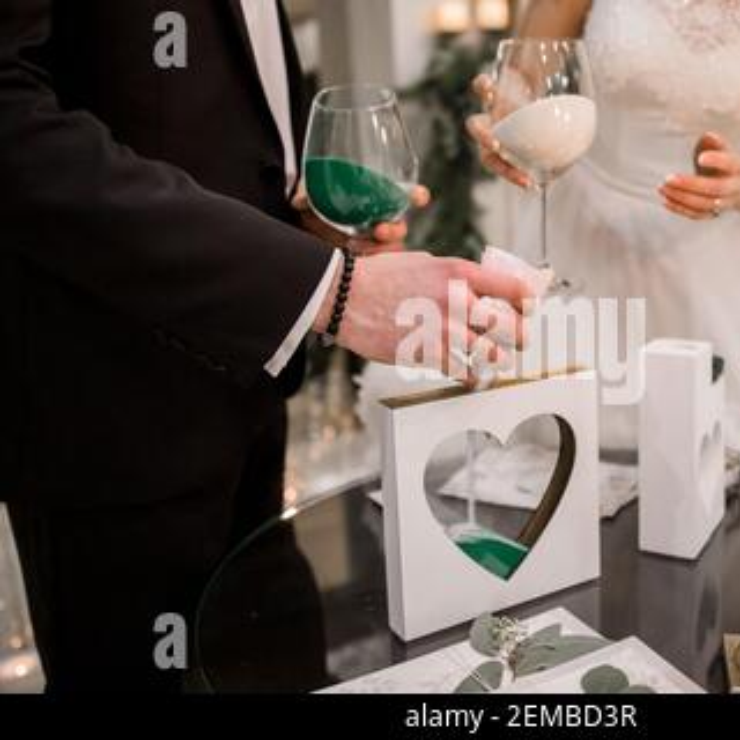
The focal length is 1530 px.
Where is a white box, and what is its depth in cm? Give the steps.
Pixel: (424, 537)
Opposite edges: (398, 634), (572, 373)
Apparent size = √((572 - 398)² + (634 - 373)²) = 314 px
True size ≈ 25.7 cm
Distance from the camera = focal length · true size / apparent size = 1530 · 25.7 / 314 = 125.2 cm
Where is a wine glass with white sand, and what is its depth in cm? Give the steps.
Pixel: (544, 114)
Opposite edges: (539, 40), (556, 290)
Apparent size = √((556 - 539)² + (290 - 40)²) = 251 px
True size ≈ 23.6 cm
Distance from the camera = focal length · true size / apparent size = 1530 · 23.6 / 251 = 143.9 cm
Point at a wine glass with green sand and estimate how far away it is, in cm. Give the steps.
Pixel: (359, 158)
Opposite edges: (352, 86), (364, 234)
Apparent size = √((364 - 352)² + (234 - 86)²) = 148 px
True size ≈ 13.0 cm
Distance from the camera = focal length · true size / apparent size = 1530 · 13.0 / 148 = 134.4 cm
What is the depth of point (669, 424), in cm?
134.2
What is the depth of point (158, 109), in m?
1.333
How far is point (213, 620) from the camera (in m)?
1.307
